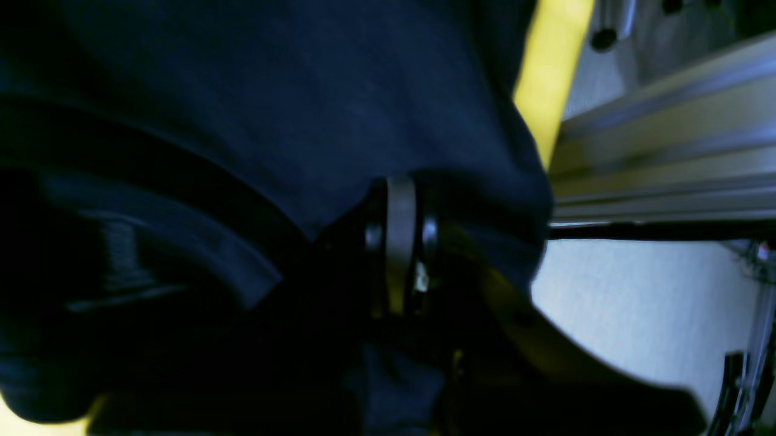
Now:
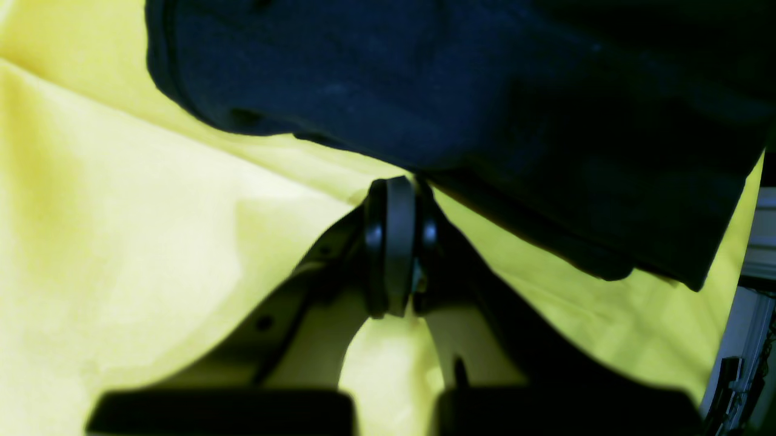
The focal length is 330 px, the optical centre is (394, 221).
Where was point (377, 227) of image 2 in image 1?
on the gripper
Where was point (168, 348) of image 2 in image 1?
out of view
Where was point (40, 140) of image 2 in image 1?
out of view
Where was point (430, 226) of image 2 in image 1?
on the gripper
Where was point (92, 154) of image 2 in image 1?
out of view
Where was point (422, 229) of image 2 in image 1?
on the gripper
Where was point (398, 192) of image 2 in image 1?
on the gripper
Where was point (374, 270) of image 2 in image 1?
on the gripper
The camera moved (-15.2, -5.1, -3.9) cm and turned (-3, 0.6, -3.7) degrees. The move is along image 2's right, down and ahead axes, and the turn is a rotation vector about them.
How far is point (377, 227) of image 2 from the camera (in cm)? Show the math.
Match in image 1: it moves with the camera, so can't triangulate
Depth ≈ 9.2 cm
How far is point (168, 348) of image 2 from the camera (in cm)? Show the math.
Match in image 1: out of view, so can't triangulate
Depth ≈ 11.8 cm
